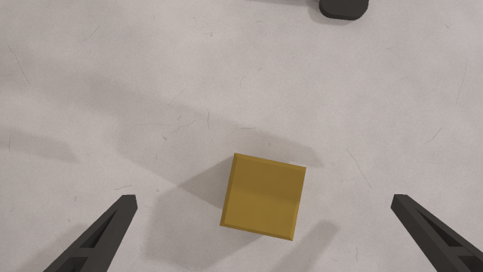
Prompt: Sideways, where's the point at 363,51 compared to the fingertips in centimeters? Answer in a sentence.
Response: The horizontal offset in the image from the tool tip to the point at 363,51 is 4.8 cm to the right.

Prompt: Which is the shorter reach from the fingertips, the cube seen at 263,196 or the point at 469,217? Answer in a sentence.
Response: Of the point at 469,217 and the cube seen at 263,196, the fingertips are closer to the cube seen at 263,196.

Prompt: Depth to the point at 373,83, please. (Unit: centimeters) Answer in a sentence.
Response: In this image, the depth of the point at 373,83 is roughly 13.0 cm.

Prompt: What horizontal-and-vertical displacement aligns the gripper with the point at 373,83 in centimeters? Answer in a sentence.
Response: In its own frame, the gripper should go toward the point at 373,83 by 5.2 cm to the right and 3.6 cm up.

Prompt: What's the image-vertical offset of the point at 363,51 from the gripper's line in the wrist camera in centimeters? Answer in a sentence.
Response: Measured in the wrist cam image, the point at 363,51's vertical distance from the end effector's aim line is 5.0 cm up.

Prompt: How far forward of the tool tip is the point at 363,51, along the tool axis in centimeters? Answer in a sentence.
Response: Counting only the direction the gripper points, the point at 363,51 is ahead of the jaw tips by 4.6 cm.

